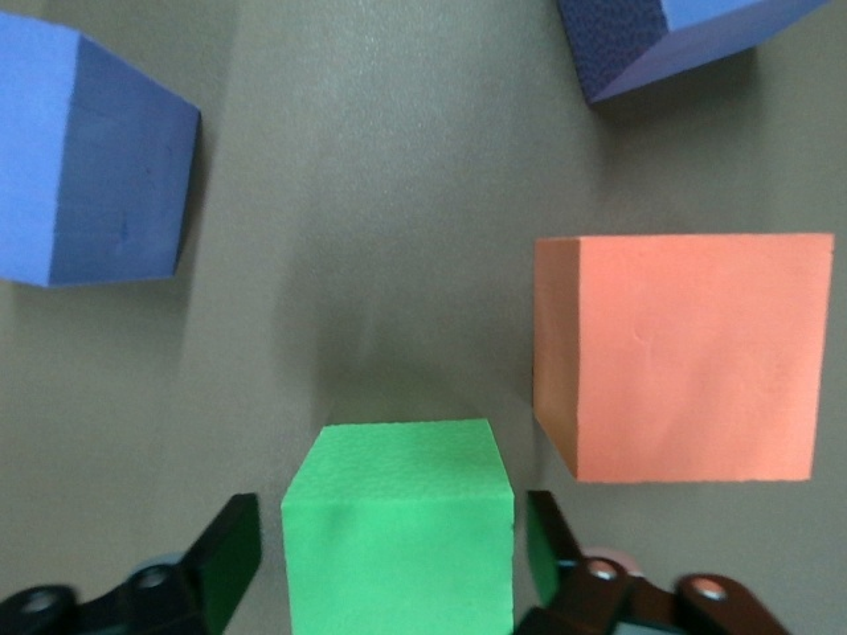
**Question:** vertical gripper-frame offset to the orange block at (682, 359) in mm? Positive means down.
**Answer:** -54

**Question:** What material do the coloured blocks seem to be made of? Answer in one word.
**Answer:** foam

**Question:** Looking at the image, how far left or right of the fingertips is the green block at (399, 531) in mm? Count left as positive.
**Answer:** -4

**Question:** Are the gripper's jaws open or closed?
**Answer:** open

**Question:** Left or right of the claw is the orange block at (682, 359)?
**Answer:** right

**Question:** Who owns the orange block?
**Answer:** The photo can't show who owns it.

